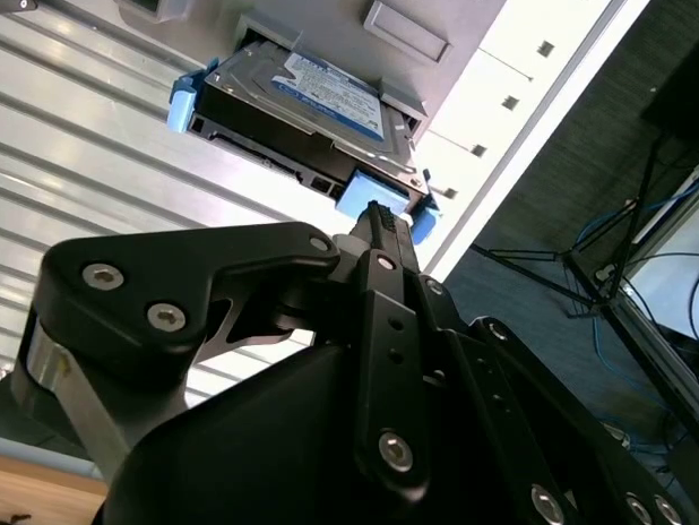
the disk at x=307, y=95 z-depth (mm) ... 209
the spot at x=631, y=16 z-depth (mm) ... 290
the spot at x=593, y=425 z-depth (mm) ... 96
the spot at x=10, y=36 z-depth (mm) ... 298
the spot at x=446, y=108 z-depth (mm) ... 322
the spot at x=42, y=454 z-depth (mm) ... 849
